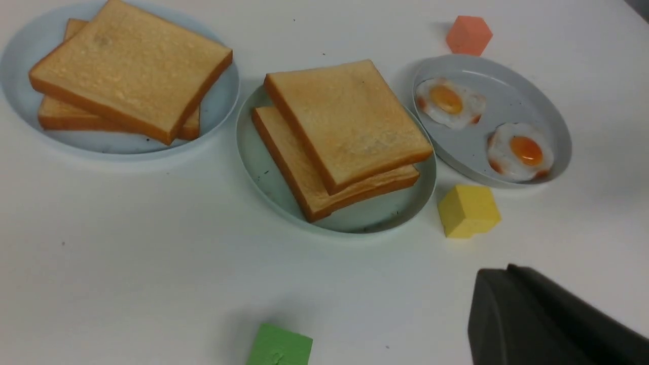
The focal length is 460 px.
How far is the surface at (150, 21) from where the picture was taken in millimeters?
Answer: 400 mm
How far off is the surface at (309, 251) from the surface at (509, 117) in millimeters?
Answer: 307 mm
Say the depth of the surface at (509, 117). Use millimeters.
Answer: 524 mm
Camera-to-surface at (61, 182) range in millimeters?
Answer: 331 mm
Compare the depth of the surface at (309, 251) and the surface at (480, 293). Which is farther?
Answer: The surface at (309, 251)
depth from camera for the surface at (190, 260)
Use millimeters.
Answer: 324 mm
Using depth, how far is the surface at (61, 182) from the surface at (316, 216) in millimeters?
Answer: 187 mm
